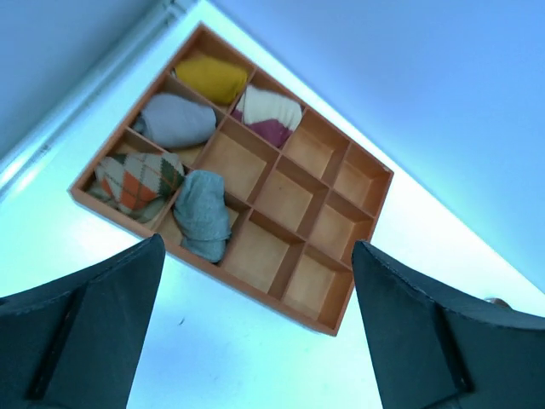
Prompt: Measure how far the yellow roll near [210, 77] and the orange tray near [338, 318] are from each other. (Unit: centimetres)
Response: 34.0

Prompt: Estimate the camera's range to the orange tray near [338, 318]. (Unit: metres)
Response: 0.425

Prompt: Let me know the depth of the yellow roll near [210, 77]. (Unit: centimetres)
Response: 40.4

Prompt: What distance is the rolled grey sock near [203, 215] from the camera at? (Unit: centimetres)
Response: 36.9

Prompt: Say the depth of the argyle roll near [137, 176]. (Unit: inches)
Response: 13.3

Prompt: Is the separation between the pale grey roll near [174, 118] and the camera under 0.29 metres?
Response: No.

